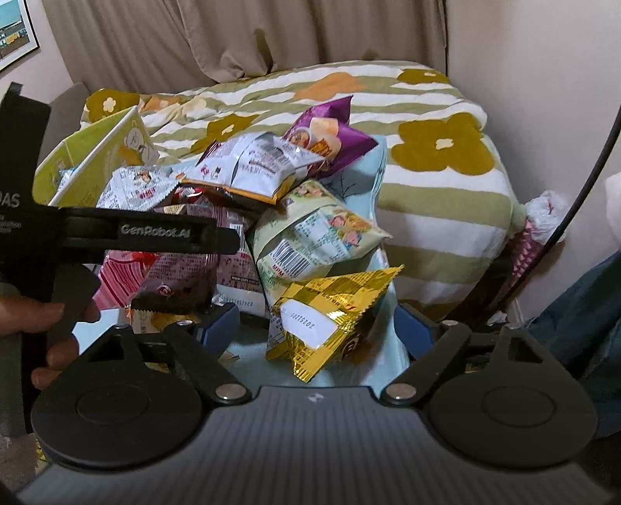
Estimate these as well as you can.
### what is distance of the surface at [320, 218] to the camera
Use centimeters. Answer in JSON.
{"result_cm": 22.9}

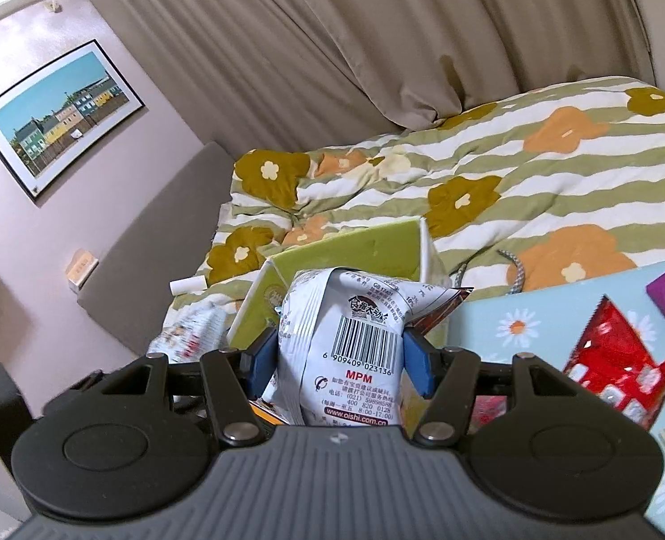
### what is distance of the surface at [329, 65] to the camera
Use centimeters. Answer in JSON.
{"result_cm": 121.5}

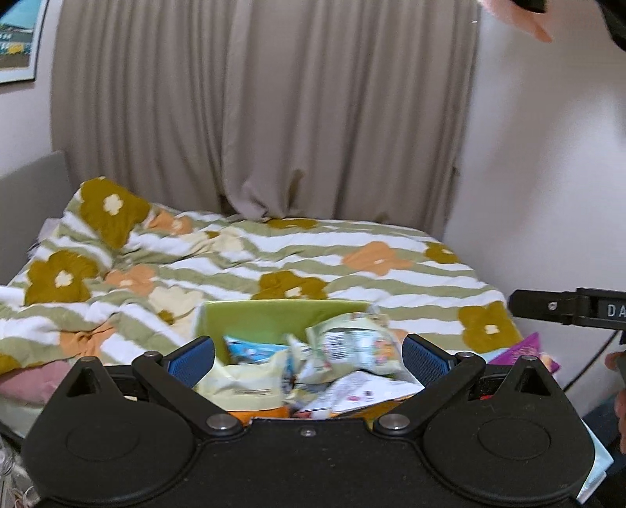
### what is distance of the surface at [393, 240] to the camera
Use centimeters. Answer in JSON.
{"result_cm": 127.2}

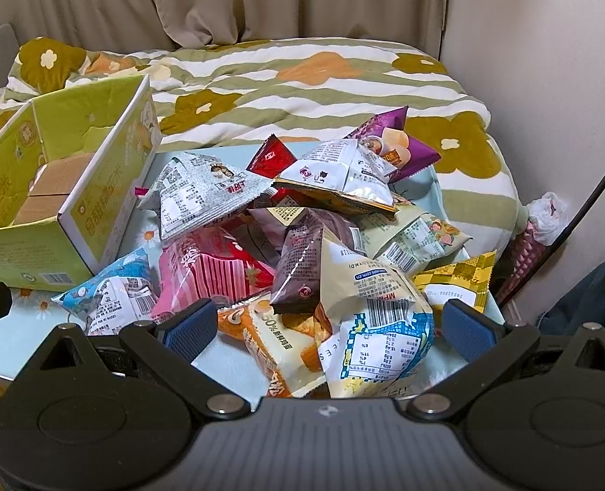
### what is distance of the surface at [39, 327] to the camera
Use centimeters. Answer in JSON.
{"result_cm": 32.6}

